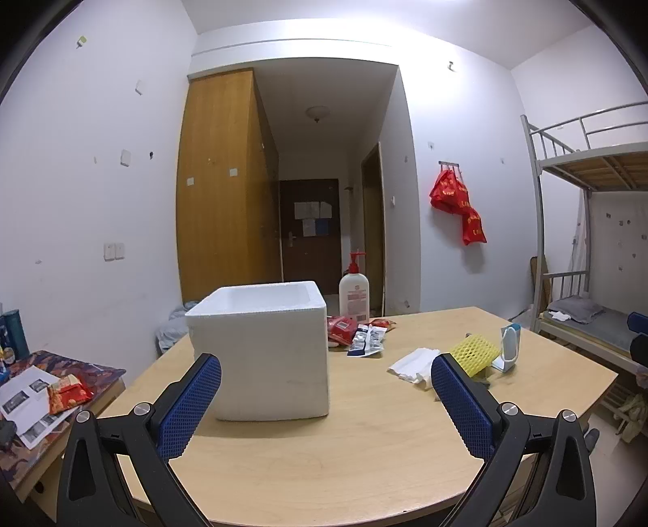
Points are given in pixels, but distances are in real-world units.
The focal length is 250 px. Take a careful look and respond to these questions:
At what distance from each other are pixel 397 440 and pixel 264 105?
10.011 ft

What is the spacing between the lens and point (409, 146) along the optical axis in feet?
5.595

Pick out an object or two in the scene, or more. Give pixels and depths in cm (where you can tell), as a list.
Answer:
- side desk (100, 373)
- lotion pump bottle (354, 294): 63.4 cm
- wooden table (344, 453): 24.0 cm
- white cloth (415, 363): 43.0 cm
- white foam box (263, 349): 28.1 cm
- bunk bed (587, 243)

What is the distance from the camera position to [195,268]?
5.689 ft

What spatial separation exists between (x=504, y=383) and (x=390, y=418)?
21.8 centimetres

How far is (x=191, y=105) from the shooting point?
58.55 inches

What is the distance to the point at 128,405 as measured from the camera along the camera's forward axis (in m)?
0.282

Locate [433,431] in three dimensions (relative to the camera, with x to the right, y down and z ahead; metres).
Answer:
(0.138, 0.190, 0.255)

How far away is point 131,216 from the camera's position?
1.077 meters

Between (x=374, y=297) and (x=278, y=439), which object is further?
(x=374, y=297)

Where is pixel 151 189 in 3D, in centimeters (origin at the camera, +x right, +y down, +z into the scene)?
(-114.0, -60.8, 125.8)

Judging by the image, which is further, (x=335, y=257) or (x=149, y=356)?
(x=335, y=257)

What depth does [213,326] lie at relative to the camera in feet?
0.882

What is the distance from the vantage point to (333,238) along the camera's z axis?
431.9cm

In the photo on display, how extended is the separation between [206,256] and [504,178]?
2.670 m

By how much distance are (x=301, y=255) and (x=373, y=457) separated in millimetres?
4168

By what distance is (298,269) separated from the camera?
4.350m

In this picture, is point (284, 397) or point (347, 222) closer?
point (284, 397)
